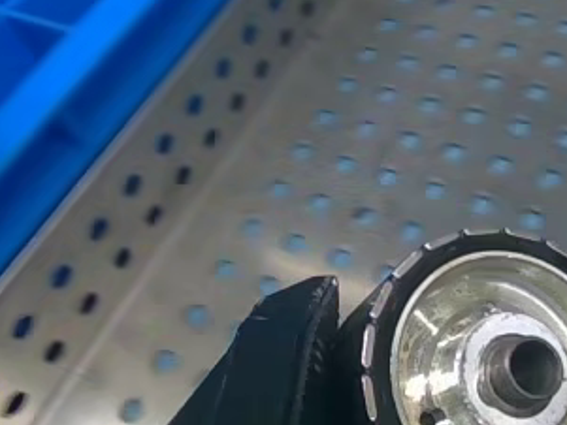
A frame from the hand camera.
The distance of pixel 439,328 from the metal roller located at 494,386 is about 1.0cm.
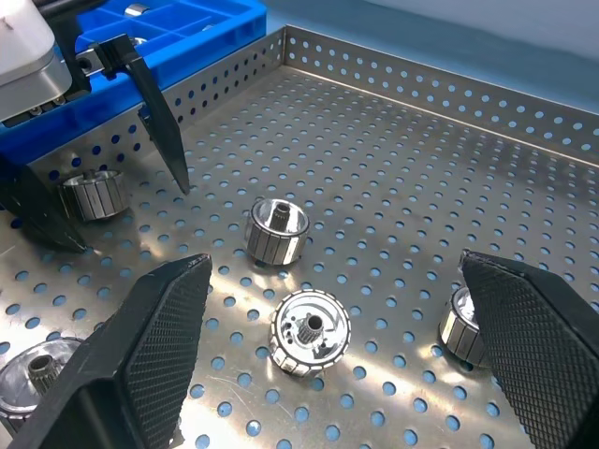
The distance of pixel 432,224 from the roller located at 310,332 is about 15.1cm.
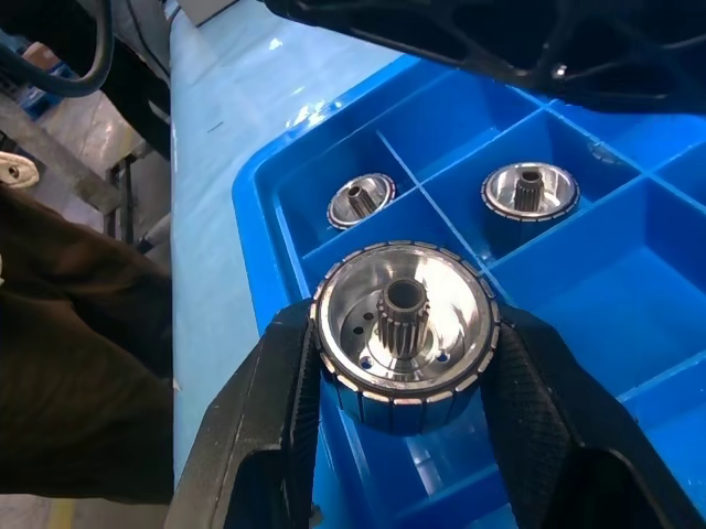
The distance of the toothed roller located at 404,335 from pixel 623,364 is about 8.8cm.
